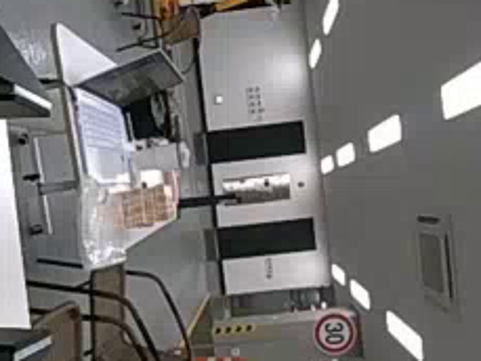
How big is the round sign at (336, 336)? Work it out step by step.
True size ≈ 45.4 cm
Opposite edges: (336, 313), (336, 355)
Size in the image = 355 - 313 = 42 px
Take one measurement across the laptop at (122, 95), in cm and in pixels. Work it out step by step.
True size ≈ 30.8 cm
Opposite edges: (82, 162), (147, 54)
Size in the image = √((147 - 82)² + (162 - 54)²) = 126 px
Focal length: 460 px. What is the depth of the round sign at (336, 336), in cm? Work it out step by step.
Distance from the camera = focal length × true size / size in the image = 460 × 45.4 / 42 = 497.2 cm
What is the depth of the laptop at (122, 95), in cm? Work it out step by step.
Distance from the camera = focal length × true size / size in the image = 460 × 30.8 / 126 = 112.4 cm
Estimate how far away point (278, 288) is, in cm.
942.6
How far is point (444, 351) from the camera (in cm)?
431.0
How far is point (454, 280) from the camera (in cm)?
390.2
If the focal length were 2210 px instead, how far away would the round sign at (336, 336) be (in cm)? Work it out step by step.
Distance from the camera = focal length × true size / size in the image = 2210 × 45.4 / 42 = 2388.9 cm
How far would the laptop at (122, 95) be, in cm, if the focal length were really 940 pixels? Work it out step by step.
Distance from the camera = focal length × true size / size in the image = 940 × 30.8 / 126 = 229.8 cm
